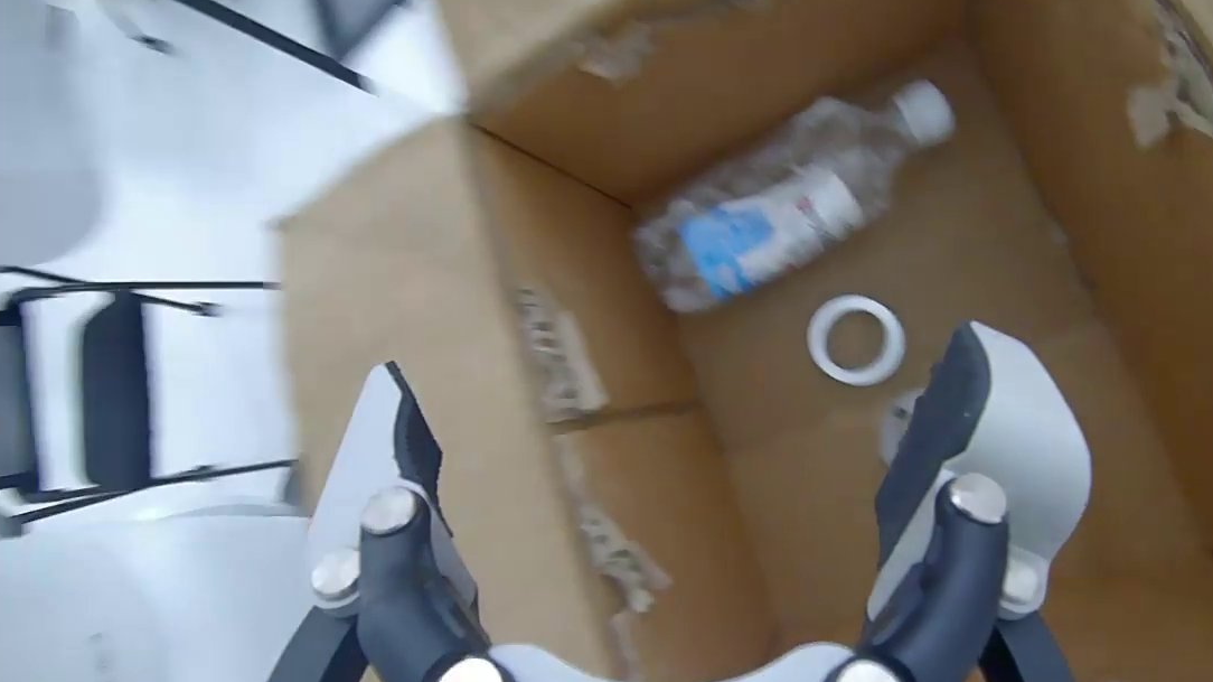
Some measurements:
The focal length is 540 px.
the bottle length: 18.7 cm
